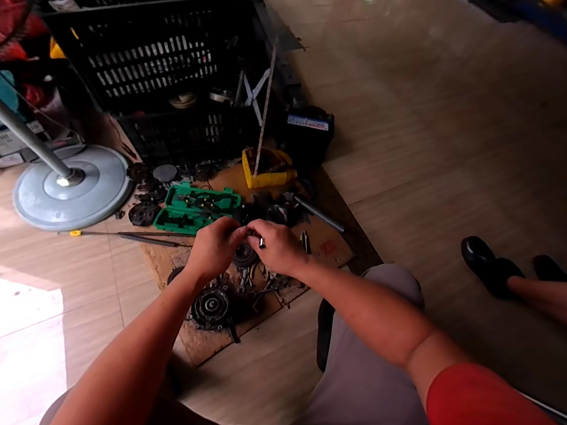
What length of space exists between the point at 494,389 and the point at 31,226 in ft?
4.349

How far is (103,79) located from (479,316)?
167.2 cm

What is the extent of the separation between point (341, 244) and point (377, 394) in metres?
0.634

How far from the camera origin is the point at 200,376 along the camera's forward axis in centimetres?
75.4

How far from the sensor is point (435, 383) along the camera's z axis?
0.294m

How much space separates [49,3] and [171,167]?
597 millimetres

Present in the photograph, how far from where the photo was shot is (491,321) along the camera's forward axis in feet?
3.312

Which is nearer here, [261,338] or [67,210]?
[261,338]

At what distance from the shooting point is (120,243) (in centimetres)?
90.2

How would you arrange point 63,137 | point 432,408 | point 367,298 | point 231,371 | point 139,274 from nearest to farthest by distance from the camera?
point 432,408 → point 367,298 → point 231,371 → point 139,274 → point 63,137

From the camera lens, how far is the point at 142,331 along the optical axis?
316 mm

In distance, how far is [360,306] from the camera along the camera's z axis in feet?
1.289

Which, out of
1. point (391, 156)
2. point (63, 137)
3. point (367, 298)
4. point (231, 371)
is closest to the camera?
point (367, 298)

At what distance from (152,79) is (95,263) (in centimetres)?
67.8

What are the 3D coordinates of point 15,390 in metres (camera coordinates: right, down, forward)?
(-0.768, 0.510, 0.690)

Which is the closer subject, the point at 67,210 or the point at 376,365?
the point at 376,365

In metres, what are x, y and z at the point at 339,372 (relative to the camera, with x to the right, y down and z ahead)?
(0.104, 0.296, 0.446)

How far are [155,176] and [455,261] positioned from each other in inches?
54.90

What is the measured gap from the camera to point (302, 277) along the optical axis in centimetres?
41.6

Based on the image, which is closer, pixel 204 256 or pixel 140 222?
pixel 204 256

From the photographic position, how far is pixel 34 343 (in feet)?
2.425

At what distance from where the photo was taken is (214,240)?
39.4 centimetres

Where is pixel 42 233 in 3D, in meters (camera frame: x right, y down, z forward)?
(-0.882, 0.077, 0.883)
